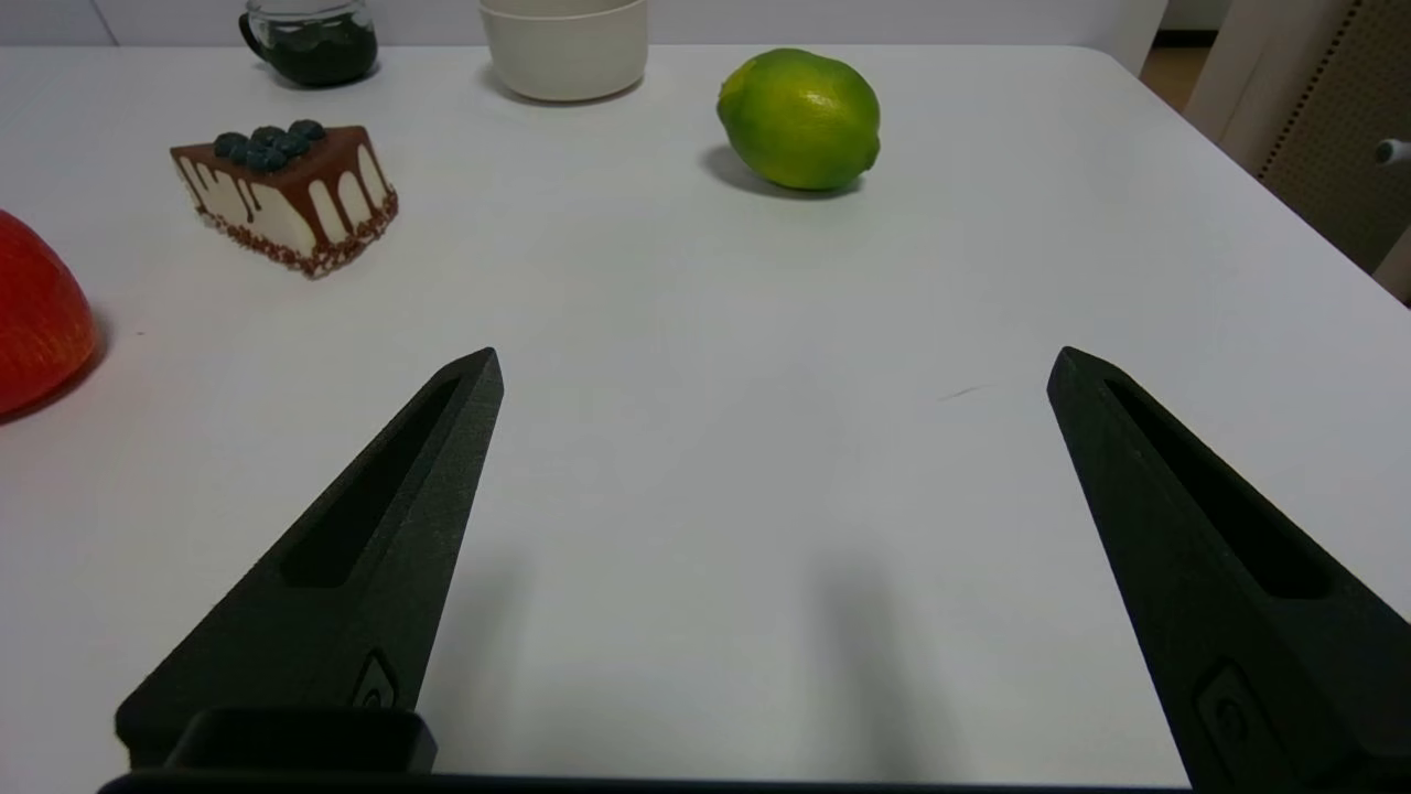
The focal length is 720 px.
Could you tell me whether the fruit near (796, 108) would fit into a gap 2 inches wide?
no
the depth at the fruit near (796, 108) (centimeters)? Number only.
34.7
